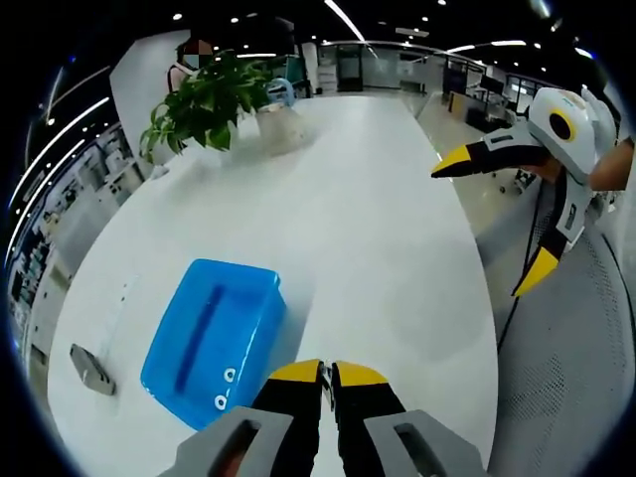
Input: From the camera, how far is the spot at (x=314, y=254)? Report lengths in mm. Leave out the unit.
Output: 274
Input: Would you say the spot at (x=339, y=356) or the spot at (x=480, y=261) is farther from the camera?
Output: spot at (x=480, y=261)
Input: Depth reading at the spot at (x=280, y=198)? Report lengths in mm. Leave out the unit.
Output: 363
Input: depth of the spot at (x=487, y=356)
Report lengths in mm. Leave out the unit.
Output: 164
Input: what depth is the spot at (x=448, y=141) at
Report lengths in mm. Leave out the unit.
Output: 2543
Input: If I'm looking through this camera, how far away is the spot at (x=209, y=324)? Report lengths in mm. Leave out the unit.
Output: 218
